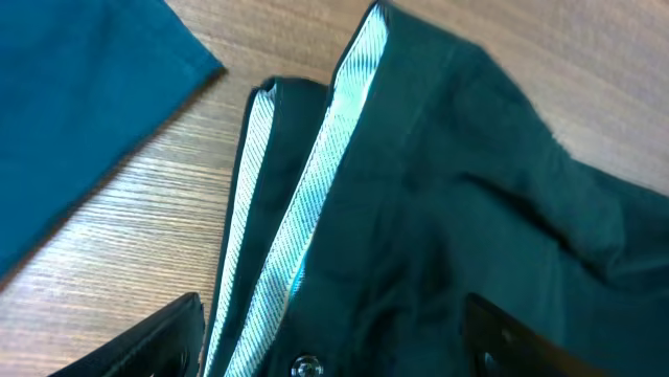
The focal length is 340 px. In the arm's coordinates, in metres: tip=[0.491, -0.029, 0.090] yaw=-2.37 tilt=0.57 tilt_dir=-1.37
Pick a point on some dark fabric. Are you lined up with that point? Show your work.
Dark fabric: pixel (106, 62)
Spot straight below the gripper: (282, 260)
Error right in the picture ~ -0.080 m
Error up in the picture ~ 0.092 m
Picture right, in the arm's axes = (cos(yaw), sin(yaw)) = (cos(-2.37), sin(-2.37)) = (-0.717, -0.697)
Picture up, in the arm's axes = (-sin(yaw), cos(yaw)) = (0.697, -0.717)
Move = error right * picture right + error up * picture up = -0.080 * (-0.717, -0.697) + 0.092 * (0.697, -0.717) = (0.121, -0.010) m
Goal = tip + move = (0.491, -0.029) + (0.121, -0.010) = (0.612, -0.039) m
Distance to move = sqrt(0.121**2 + (-0.010)**2) = 0.121 m
Lined up (within 0.02 m)? 0.121 >= 0.02, so no
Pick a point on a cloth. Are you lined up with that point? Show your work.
Cloth: pixel (414, 200)
Spot straight below the gripper: (282, 260)
Error right in the picture ~ 0.082 m
Error up in the picture ~ 0.029 m
Picture right, in the arm's axes = (cos(yaw), sin(yaw)) = (cos(-2.37), sin(-2.37)) = (-0.717, -0.697)
Picture up, in the arm's axes = (-sin(yaw), cos(yaw)) = (0.697, -0.717)
Move = error right * picture right + error up * picture up = 0.082 * (-0.717, -0.697) + 0.029 * (0.697, -0.717) = (-0.039, -0.078) m
Goal = tip + move = (0.491, -0.029) + (-0.039, -0.078) = (0.452, -0.107) m
Distance to move = sqrt((-0.039)**2 + (-0.078)**2) = 0.087 m
Lined up (within 0.02 m)? 0.087 >= 0.02, so no
